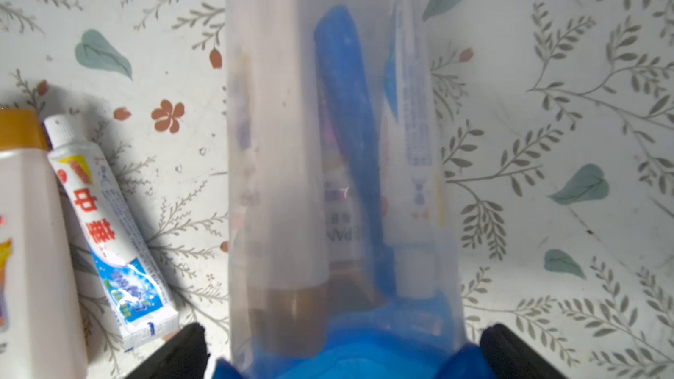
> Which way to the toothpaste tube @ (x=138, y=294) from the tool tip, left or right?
I'm going with left.
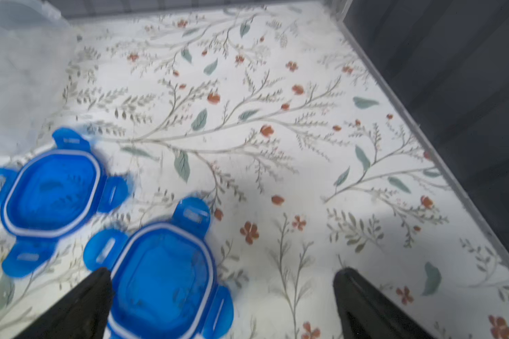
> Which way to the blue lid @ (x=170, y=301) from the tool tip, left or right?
I'm going with left.
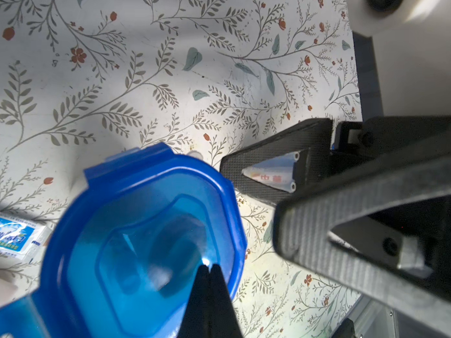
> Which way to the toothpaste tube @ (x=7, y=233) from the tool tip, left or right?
I'm going with left.
